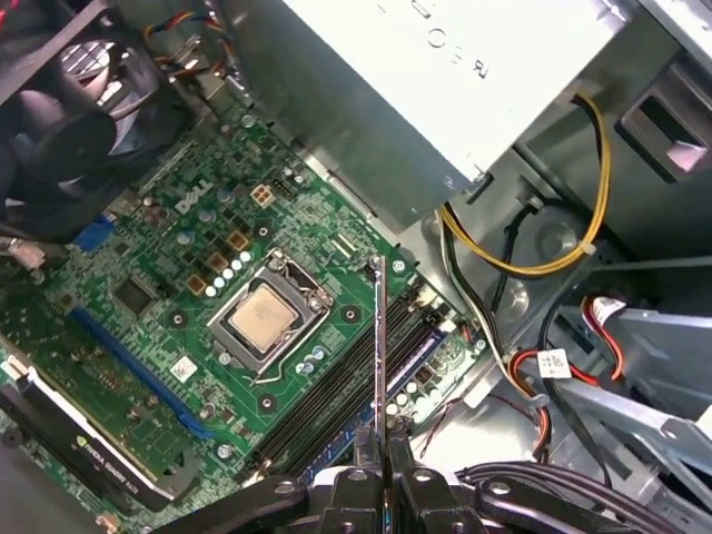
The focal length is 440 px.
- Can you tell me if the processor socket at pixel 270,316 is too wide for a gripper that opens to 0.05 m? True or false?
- true
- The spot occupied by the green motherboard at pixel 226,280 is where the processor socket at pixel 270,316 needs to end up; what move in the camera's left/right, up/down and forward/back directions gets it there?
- left by 0.028 m, up by 0.022 m, forward by 0.003 m
